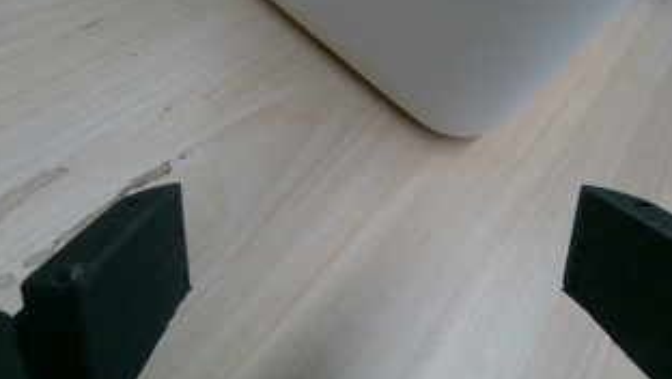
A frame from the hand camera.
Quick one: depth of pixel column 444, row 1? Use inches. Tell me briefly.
From the lens, pixel column 444, row 1 is about 6.9 in away.
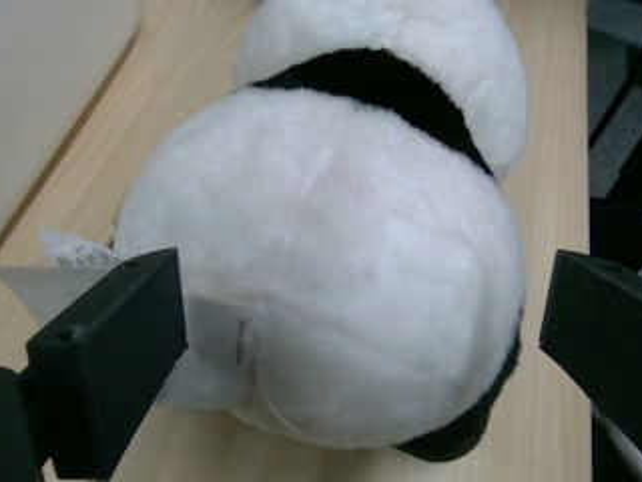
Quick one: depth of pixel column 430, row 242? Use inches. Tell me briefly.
From the lens, pixel column 430, row 242 is about 4.4 in away.
